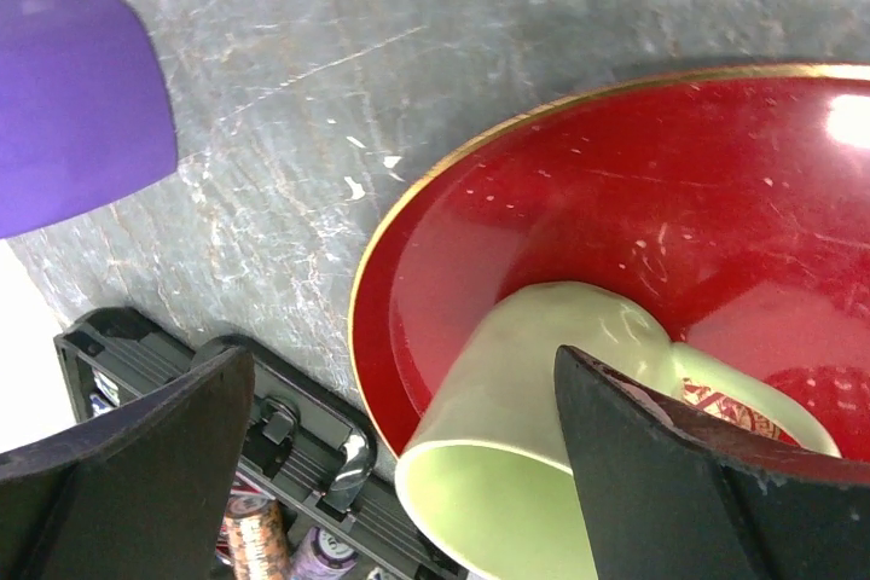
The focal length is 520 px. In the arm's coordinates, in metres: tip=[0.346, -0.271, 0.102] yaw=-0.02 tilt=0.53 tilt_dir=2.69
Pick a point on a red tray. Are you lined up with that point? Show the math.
Red tray: at (700, 190)
Where the gripper would land: (499, 225)
Offset right in the image ≈ 0.063 m
Offset up in the image ≈ 0.030 m
Image right, in the arm's axes = (cos(yaw), sin(yaw)) = (cos(-0.02), sin(-0.02)) = (1.000, -0.020)
Image up, in the arm's axes = (-sin(yaw), cos(yaw)) = (0.020, 1.000)
Move = offset right · image right + offset up · image up = 0.063 · (1.000, -0.020) + 0.030 · (0.020, 1.000) = (0.064, 0.029) m
Goal = tip + move = (0.346, -0.271) + (0.064, 0.029) = (0.410, -0.242) m
Length of the move = √(0.064² + 0.029²) = 0.070 m
Lined up (within 0.02 m)? 0.070 ≥ 0.02, so no
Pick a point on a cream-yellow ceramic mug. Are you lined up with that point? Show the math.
Cream-yellow ceramic mug: at (487, 494)
Where the gripper would land: (499, 225)
Offset right in the image ≈ 0.027 m (measured in the arm's xy plane; from this camera angle, the point appears left of the landing spot)
Offset up in the image ≈ -0.080 m
Image right, in the arm's axes = (cos(yaw), sin(yaw)) = (cos(-0.02), sin(-0.02)) = (1.000, -0.020)
Image up, in the arm's axes = (-sin(yaw), cos(yaw)) = (0.020, 1.000)
Move = offset right · image right + offset up · image up = 0.027 · (1.000, -0.020) + (-0.080) · (0.020, 1.000) = (0.025, -0.081) m
Goal = tip + move = (0.346, -0.271) + (0.025, -0.081) = (0.371, -0.352) m
Length of the move = √(0.025² + (-0.081)²) = 0.085 m
Lined up (within 0.02 m)? 0.085 ≥ 0.02, so no
